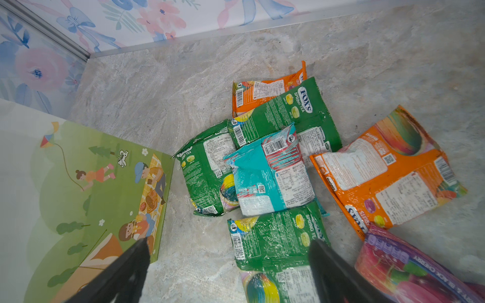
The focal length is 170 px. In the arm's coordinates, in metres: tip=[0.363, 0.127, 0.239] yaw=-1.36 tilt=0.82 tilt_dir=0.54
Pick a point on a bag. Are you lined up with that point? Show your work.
Bag: pixel (388, 178)
Going straight down, the gripper lands at: (268, 221)
Gap right in the image ≈ 0.163 m
Gap up in the image ≈ 0.054 m
Image right, in the arm's axes = (cos(yaw), sin(yaw)) = (cos(-1.36), sin(-1.36)) = (0.209, -0.978)
Image up, in the arm's axes = (-sin(yaw), cos(yaw)) = (0.978, 0.209)
Move = gap right × image right + gap up × image up = 0.163 × (0.209, -0.978) + 0.054 × (0.978, 0.209) = (0.087, -0.148) m
Target = tip + move = (0.363, 0.127) + (0.087, -0.148) = (0.450, -0.021) m
Length of the move = √(0.087² + (-0.148)²) = 0.172 m
Lined up (within 0.02 m)? 0.172 ≥ 0.02, so no
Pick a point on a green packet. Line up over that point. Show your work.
Green packet: pixel (208, 174)
Going straight down, the gripper lands at: (268, 221)
Gap right in the image ≈ -0.107 m
Gap up in the image ≈ 0.077 m
Image right, in the arm's axes = (cos(yaw), sin(yaw)) = (cos(-1.36), sin(-1.36)) = (0.209, -0.978)
Image up, in the arm's axes = (-sin(yaw), cos(yaw)) = (0.978, 0.209)
Move = gap right × image right + gap up × image up = -0.107 × (0.209, -0.978) + 0.077 × (0.978, 0.209) = (0.053, 0.121) m
Target = tip + move = (0.363, 0.127) + (0.053, 0.121) = (0.416, 0.248) m
Length of the move = √(0.053² + 0.121²) = 0.132 m
Lined up already (within 0.02 m)? 0.132 ≥ 0.02, so no
